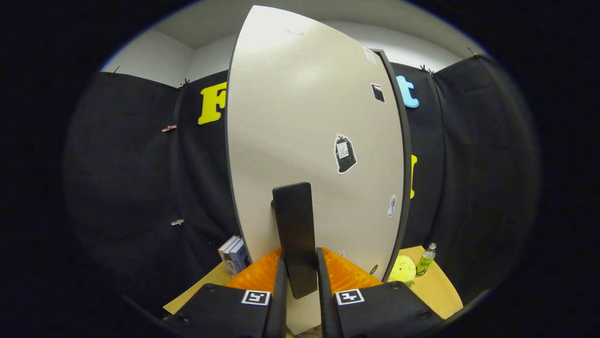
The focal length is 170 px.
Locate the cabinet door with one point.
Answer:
[311,126]

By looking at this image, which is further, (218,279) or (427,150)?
(427,150)

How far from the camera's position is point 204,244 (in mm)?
891

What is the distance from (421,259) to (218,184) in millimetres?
1155

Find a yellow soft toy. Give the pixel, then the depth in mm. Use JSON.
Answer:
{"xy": [402, 270], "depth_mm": 466}

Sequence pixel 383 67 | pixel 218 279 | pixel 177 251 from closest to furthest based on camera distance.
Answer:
pixel 383 67
pixel 218 279
pixel 177 251

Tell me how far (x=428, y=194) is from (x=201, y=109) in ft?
5.34

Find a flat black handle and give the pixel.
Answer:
(295, 233)

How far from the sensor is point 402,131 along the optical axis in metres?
0.32

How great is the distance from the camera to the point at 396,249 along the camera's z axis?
1.098ft

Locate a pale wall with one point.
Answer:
(149, 53)

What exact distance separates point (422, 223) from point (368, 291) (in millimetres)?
1195

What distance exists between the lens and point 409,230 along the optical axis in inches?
34.61

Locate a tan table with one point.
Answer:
(440, 289)

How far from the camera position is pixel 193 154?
89.4cm

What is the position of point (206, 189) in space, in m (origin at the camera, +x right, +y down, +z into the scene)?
(-0.576, 0.138, 0.904)

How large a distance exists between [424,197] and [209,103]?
156.7 centimetres

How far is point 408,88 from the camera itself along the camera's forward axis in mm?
788

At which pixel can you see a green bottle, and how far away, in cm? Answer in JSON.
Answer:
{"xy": [425, 261], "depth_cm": 43.7}

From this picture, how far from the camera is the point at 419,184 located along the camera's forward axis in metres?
0.85

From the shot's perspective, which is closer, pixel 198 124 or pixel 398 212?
pixel 398 212

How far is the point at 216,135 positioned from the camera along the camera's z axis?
90.1cm

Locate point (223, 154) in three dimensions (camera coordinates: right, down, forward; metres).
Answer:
(-0.448, -0.100, 0.901)
